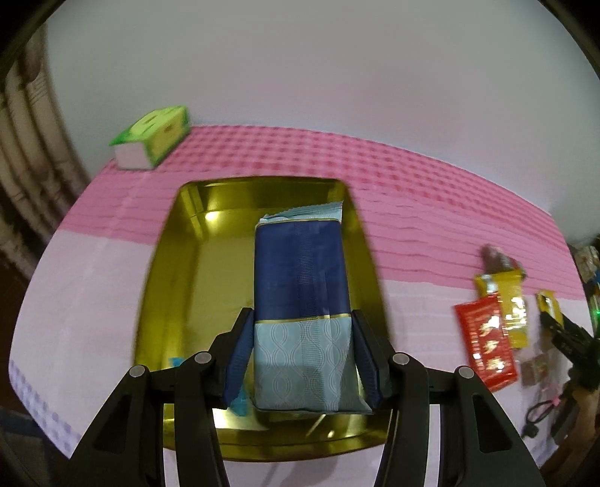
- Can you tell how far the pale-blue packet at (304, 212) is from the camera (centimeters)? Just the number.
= 14.0
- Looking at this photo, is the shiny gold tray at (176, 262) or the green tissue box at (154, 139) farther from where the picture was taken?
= green tissue box
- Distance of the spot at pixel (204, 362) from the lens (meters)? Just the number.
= 0.072
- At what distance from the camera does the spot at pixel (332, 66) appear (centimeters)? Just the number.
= 28.5
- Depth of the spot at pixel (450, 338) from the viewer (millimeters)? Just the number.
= 186
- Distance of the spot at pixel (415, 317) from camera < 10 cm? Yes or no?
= no
